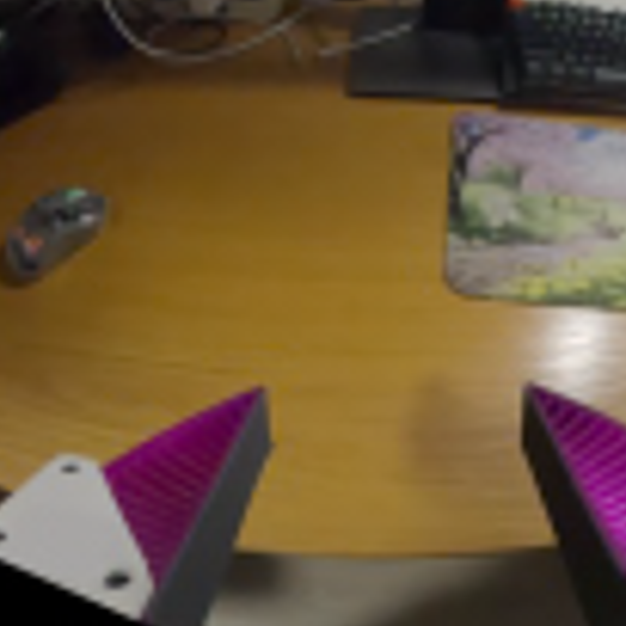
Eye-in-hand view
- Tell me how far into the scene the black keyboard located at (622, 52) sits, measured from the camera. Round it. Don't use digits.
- forty-four centimetres
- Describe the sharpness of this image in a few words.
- Blurry and low resolution.
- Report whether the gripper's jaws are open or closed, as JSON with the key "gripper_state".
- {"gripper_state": "open"}
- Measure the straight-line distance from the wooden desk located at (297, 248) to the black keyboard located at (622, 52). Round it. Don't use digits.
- forty centimetres
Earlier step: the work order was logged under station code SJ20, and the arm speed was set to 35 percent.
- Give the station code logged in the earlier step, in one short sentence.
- The station code was SJ20.
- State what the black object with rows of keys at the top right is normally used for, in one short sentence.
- It is a keyboard, normally used for typing into a computer.
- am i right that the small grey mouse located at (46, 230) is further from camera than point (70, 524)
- yes
